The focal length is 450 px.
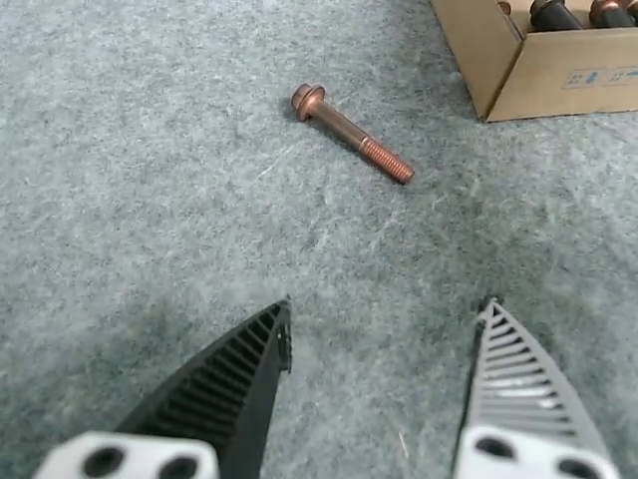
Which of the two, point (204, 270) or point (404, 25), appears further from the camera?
point (404, 25)

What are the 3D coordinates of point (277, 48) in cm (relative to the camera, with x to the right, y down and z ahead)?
(-2.6, -11.7, 27.7)

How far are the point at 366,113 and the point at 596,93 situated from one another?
0.121 metres

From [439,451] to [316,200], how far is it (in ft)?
0.395

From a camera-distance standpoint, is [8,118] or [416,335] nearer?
[416,335]

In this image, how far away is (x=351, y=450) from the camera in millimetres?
165

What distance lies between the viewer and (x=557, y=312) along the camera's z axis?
7.60 inches

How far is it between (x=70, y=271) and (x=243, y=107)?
4.83 inches

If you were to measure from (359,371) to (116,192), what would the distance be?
0.145m

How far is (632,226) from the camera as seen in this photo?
0.216 m

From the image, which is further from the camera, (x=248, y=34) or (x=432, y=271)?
(x=248, y=34)

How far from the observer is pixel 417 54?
10.86 inches

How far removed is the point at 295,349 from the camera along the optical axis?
0.184 metres

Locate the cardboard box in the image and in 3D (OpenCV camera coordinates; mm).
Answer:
(528, 70), at (101, -81, 217)

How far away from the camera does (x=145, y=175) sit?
0.227m

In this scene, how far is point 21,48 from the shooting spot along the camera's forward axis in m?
0.275

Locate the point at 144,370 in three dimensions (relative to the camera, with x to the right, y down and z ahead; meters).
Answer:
(-0.069, 0.052, 0.178)

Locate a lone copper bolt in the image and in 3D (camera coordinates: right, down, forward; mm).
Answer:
(349, 133), at (15, -55, 233)

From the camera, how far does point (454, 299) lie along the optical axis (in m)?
0.195
